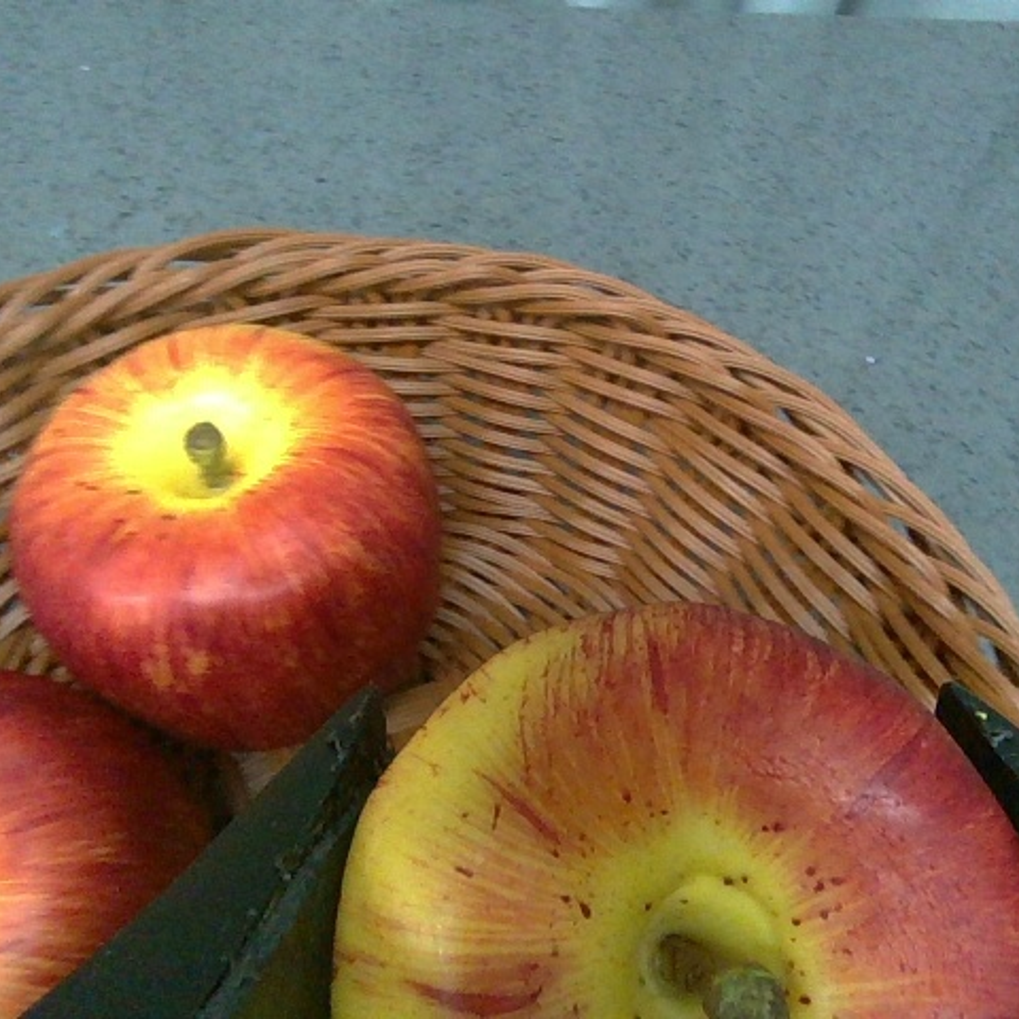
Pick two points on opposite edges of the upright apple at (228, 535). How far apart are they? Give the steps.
Actual span ≈ 6.4 cm
Opposite edges: (57, 655), (406, 413)
Apparent span = √((406 - 57)² + (655 - 413)²) = 425 px
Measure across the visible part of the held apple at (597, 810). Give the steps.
Actual span ≈ 5.8 cm
Opposite edges: (364, 810), (1003, 810)
Apparent span = 1003 - 364 = 639 px
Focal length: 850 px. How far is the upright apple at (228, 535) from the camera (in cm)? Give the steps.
Depth = focal length · actual span / apparent span = 850 · 6.4 / 425 = 12.8 cm
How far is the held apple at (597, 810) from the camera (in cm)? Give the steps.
Depth = focal length · actual span / apparent span = 850 · 5.8 / 639 = 7.7 cm
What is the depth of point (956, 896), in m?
0.068
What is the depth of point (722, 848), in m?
0.071
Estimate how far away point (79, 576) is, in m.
0.121
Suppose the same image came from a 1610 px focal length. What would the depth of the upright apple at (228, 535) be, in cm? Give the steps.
Depth = focal length · actual span / apparent span = 1610 · 6.4 / 425 = 24.2 cm
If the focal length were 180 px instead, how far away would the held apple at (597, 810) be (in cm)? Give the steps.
Depth = focal length · actual span / apparent span = 180 · 5.8 / 639 = 1.6 cm
